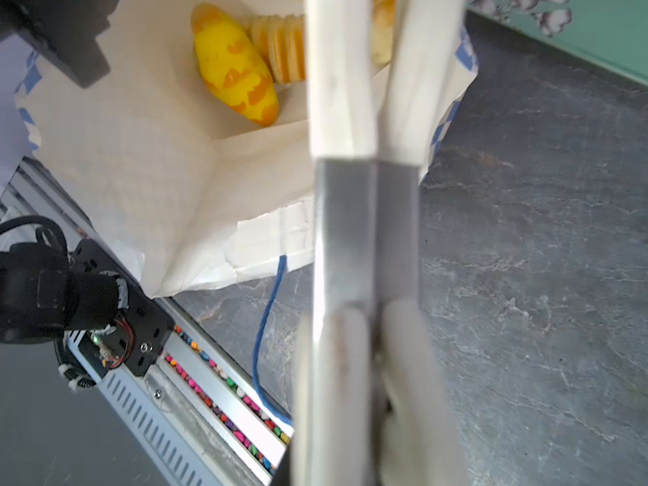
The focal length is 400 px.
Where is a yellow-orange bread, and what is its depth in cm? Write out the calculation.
Position in the image: (234, 64)
Endpoints: (204, 83), (257, 51)
Span in the image = √((257 − 204)² + (83 − 51)²) = 62 px
Real span ≈ 5.9 cm
Distance from the camera = focal length × real span ÷ span in the image = 400 × 5.9 ÷ 62 = 38.1 cm
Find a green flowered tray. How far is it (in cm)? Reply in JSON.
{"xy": [643, 15], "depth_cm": 34.7}
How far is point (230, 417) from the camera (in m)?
0.414
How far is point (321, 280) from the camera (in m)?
0.063
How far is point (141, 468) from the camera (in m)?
0.434
